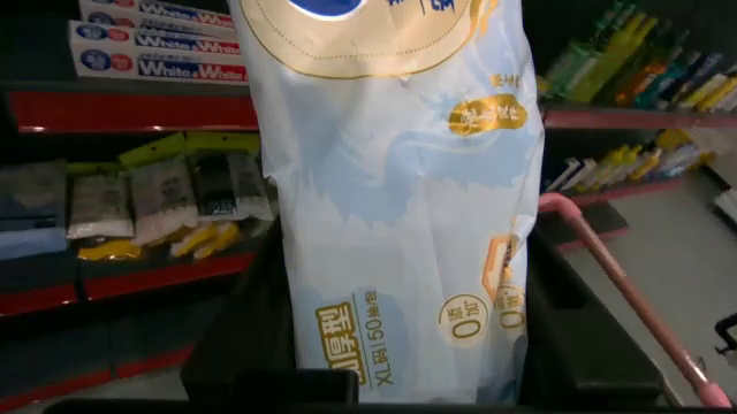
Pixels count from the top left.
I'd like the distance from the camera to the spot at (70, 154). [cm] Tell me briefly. The range from the camera to the spot at (70, 154) is 77.9 centimetres.
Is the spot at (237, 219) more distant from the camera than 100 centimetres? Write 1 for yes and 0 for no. 0
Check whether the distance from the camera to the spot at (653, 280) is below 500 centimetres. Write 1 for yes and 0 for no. 1
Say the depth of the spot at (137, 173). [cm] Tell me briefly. The spot at (137, 173) is at a depth of 79.6 centimetres.
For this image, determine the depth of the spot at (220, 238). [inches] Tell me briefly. Relative to the camera, the spot at (220, 238) sits at a depth of 30.1 inches.
